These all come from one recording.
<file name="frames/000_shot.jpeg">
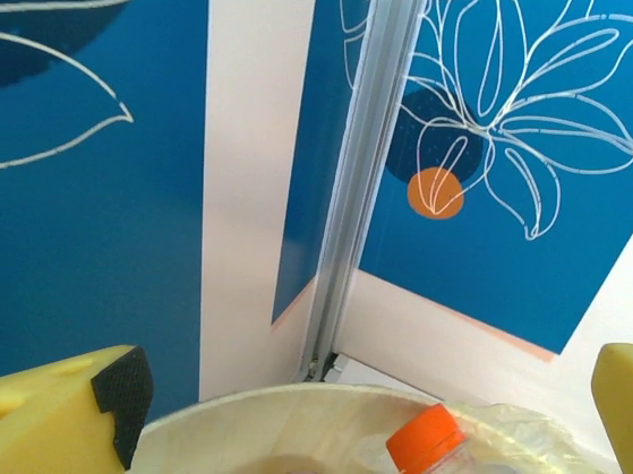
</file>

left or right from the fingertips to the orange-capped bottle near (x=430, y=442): Right.
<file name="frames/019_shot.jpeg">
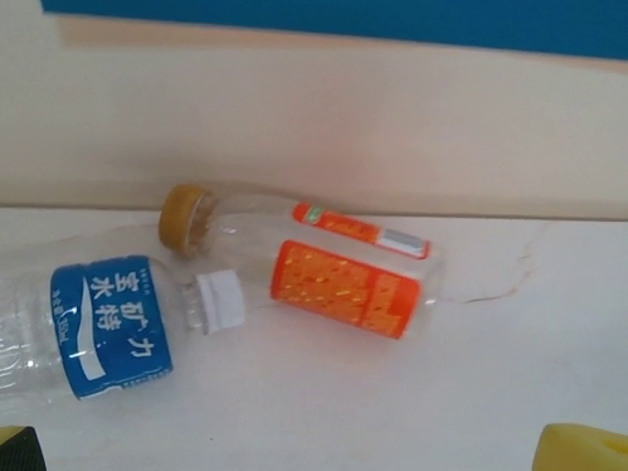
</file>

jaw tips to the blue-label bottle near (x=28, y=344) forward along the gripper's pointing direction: 4.4 inches.
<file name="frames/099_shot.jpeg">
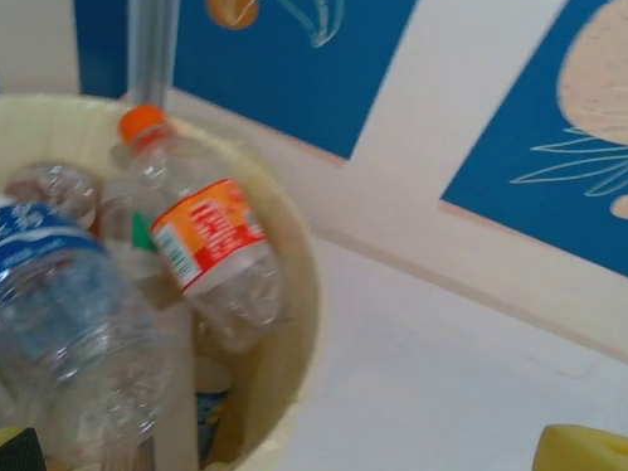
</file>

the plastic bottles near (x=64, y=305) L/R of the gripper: Left.
